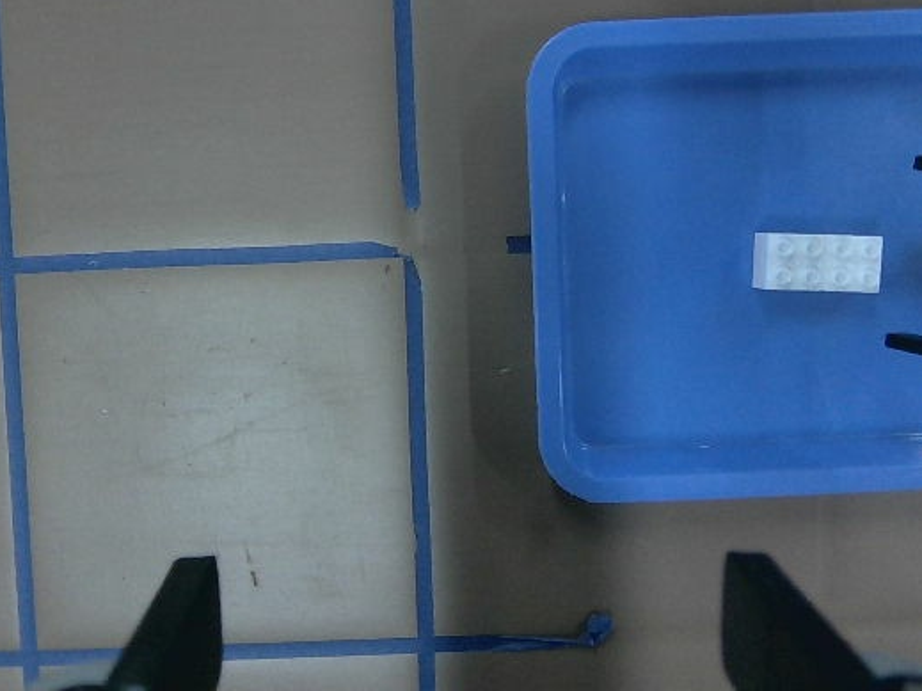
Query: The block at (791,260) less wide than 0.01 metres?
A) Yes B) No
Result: B
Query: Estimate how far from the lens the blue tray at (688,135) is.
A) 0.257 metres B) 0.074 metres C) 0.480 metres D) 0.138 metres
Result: C
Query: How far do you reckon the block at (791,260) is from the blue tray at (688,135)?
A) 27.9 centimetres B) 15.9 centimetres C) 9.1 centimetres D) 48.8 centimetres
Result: C
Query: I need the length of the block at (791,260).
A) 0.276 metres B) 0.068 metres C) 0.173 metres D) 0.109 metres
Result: B
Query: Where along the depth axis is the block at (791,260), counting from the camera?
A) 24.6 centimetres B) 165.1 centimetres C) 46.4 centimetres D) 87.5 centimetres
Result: C
